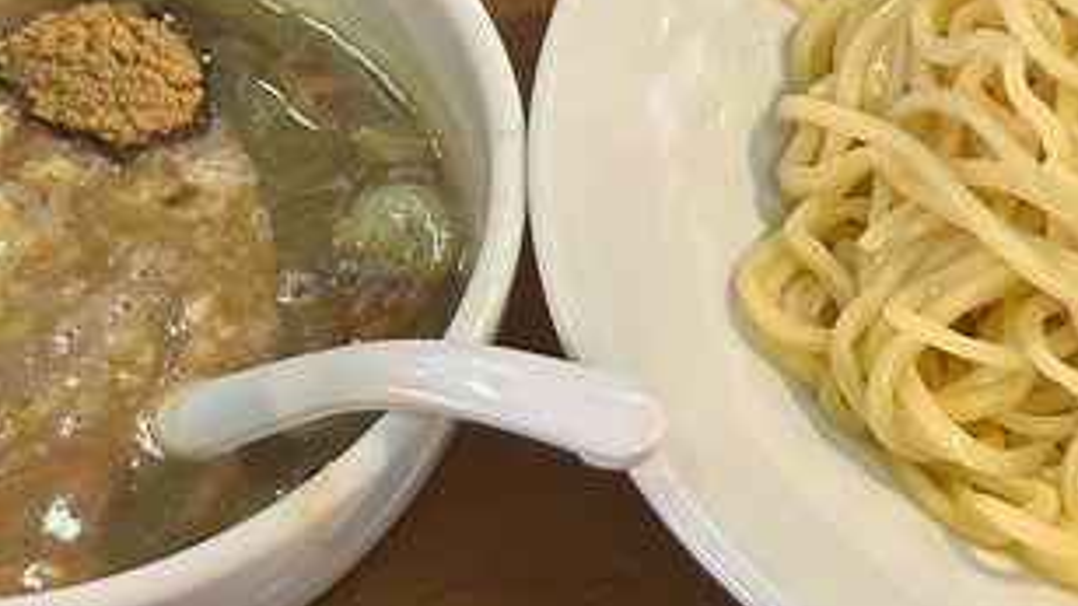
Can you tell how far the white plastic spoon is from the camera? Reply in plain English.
Relative to the camera, the white plastic spoon sits at a depth of 0.401 meters.

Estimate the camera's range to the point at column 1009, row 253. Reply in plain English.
The scene depth at the point at column 1009, row 253 is 0.500 meters.

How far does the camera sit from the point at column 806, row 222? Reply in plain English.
The camera sees the point at column 806, row 222 at a depth of 0.517 meters.

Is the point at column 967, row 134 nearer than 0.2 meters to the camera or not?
no

